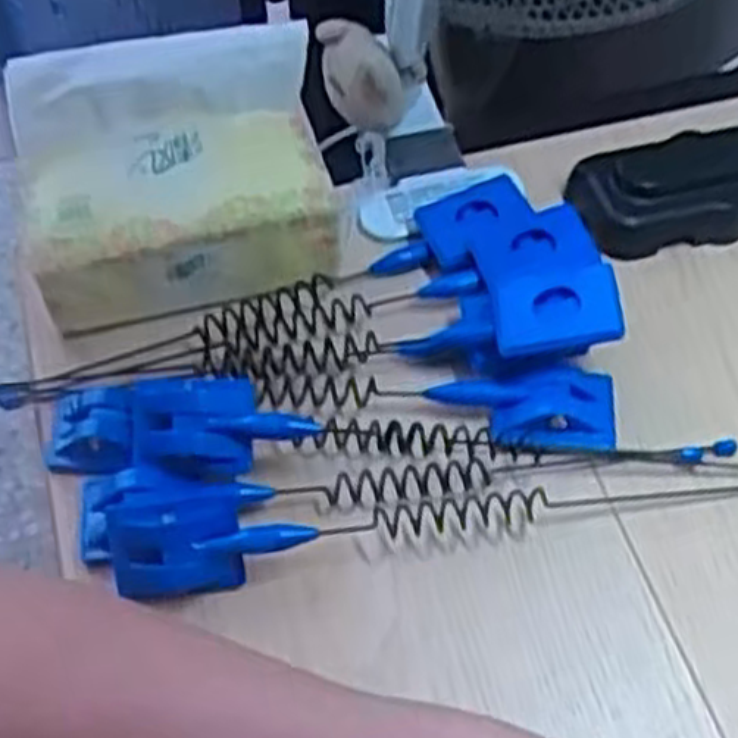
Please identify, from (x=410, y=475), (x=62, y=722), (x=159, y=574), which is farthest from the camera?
(x=410, y=475)

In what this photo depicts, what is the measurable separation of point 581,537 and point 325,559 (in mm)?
90

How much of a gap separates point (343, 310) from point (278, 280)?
0.03 meters

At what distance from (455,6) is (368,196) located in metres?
0.34

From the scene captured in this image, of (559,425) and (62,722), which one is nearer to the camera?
(62,722)

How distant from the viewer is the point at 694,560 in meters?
0.39

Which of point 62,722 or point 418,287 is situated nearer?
point 62,722

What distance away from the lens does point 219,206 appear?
0.42 metres

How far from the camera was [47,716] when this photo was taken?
29.9cm

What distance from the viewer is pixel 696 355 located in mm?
437

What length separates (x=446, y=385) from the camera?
16.51 inches

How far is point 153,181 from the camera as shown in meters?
0.43

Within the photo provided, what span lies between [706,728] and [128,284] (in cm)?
26.1

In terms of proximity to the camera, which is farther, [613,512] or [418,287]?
[418,287]

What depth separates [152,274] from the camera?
1.414 feet

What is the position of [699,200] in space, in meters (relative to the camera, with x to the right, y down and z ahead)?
(0.134, -0.068, 0.467)

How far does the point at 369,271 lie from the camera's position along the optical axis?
1.538 feet

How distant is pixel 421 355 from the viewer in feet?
1.42

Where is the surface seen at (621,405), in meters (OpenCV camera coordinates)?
(0.094, 0.014, 0.421)

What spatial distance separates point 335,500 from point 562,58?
497 mm

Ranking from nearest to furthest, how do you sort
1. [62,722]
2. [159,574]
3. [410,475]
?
1. [62,722]
2. [159,574]
3. [410,475]

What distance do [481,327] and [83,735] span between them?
0.21m

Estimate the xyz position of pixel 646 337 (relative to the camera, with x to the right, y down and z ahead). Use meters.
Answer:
(0.108, -0.012, 0.441)
